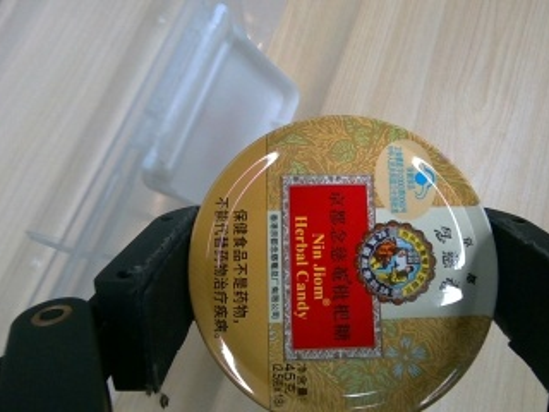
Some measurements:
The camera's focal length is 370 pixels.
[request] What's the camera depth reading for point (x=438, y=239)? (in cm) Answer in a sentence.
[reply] The camera sees point (x=438, y=239) at a depth of 7.8 centimetres.
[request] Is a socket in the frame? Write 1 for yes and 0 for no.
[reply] 0
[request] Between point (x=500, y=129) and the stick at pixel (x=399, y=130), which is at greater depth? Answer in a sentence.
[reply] There isn't a stick in this view.
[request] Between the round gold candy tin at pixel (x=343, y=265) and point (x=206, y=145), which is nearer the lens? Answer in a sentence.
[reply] In the depth comparison of point (x=206, y=145) and the round gold candy tin at pixel (x=343, y=265), the closer one is the round gold candy tin at pixel (x=343, y=265).
